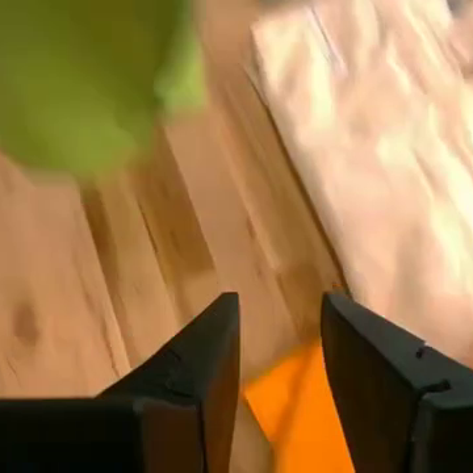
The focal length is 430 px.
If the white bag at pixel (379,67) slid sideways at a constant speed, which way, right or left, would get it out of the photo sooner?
Right
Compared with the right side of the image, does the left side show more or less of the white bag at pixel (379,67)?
Less
